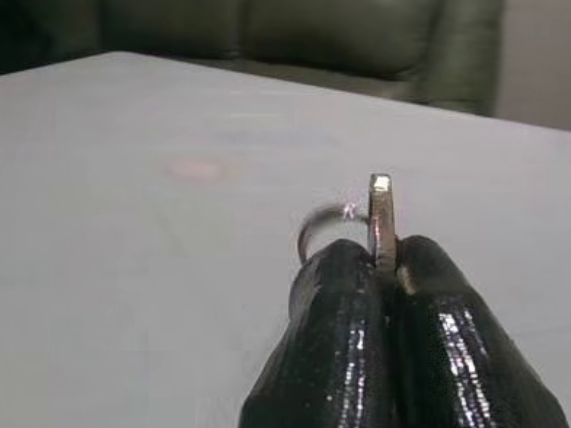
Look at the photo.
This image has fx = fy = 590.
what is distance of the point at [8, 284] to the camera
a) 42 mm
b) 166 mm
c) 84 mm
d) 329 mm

d

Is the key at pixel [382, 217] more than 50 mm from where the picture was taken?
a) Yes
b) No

a

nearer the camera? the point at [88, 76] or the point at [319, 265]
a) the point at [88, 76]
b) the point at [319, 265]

b

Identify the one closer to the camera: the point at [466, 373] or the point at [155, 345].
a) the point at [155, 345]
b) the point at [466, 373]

b

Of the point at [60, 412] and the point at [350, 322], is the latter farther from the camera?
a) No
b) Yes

a

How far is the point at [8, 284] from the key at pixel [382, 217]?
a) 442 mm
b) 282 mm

b

